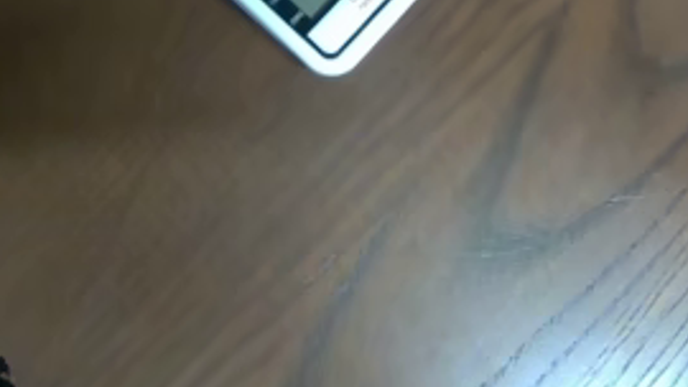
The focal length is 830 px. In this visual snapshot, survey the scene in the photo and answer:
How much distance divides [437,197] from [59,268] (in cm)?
14.4

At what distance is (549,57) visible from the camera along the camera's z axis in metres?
0.329

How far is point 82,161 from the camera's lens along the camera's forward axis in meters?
0.322

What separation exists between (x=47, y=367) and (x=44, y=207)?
5.9 centimetres

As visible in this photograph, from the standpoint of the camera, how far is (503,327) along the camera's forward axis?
1.073ft

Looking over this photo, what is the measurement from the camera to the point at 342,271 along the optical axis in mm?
325

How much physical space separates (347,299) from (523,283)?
0.069 m

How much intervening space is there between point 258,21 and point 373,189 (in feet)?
0.256

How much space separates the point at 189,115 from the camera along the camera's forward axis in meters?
0.324

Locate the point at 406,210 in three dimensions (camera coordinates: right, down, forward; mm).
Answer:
(25, 6, 326)

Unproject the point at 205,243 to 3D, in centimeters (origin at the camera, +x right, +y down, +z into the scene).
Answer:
(-5.2, 1.8, 32.3)

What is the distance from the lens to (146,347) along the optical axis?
322 millimetres

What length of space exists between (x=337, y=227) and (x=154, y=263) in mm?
70

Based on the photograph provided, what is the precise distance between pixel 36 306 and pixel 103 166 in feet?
0.184

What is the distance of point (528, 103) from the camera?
0.328 metres

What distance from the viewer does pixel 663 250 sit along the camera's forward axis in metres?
0.330

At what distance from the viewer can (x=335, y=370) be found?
1.064 feet

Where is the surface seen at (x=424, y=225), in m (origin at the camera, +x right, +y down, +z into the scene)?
(0.032, 0.012, 0.326)
